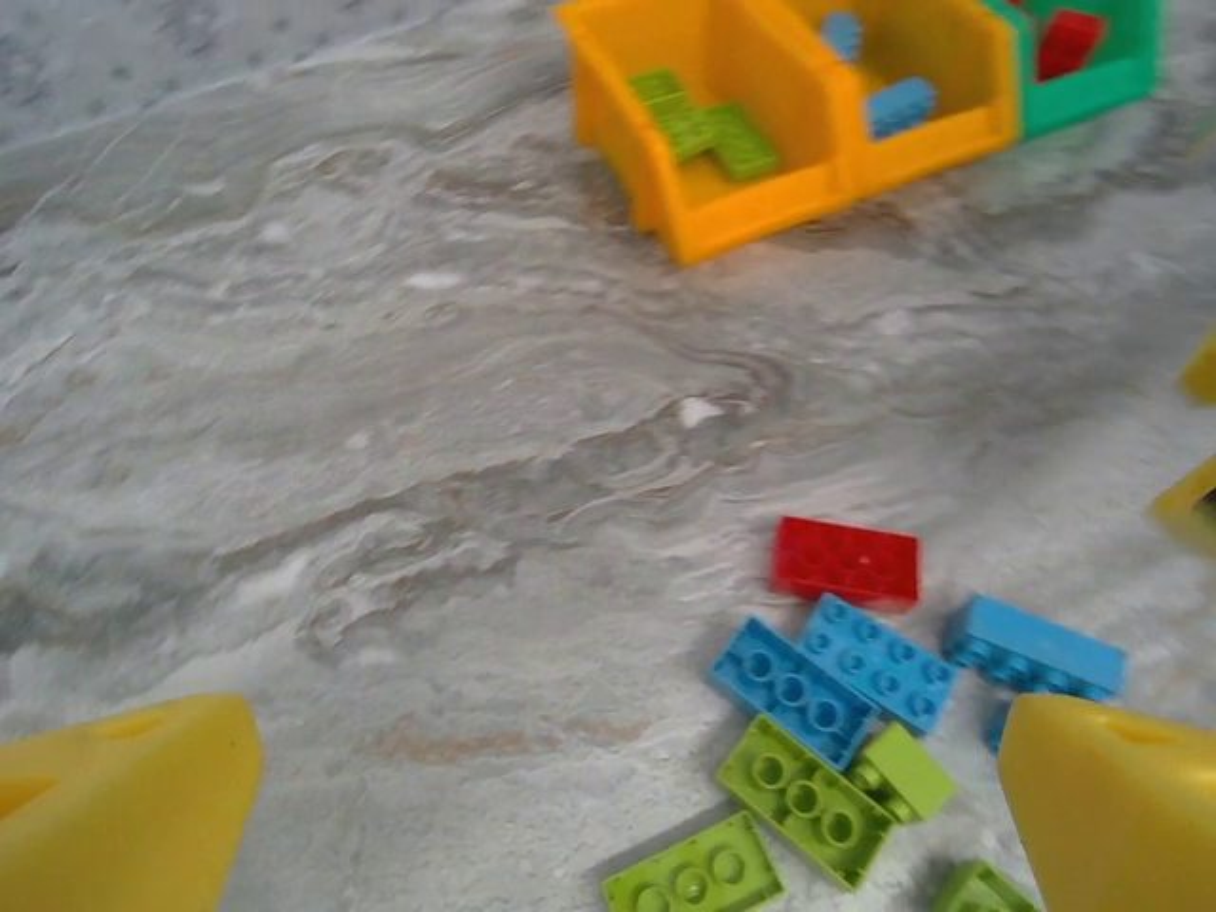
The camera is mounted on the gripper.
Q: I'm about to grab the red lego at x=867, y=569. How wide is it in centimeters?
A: 3
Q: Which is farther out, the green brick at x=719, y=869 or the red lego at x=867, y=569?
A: red lego
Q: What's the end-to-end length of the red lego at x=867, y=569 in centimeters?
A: 7
